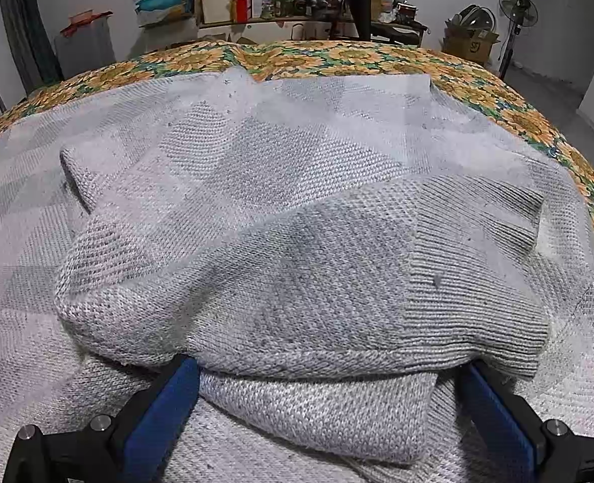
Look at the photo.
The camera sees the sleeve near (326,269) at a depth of 99 mm.
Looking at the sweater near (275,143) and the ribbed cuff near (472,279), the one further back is the sweater.
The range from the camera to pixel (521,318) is 91 mm.
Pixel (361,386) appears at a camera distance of 88 mm.
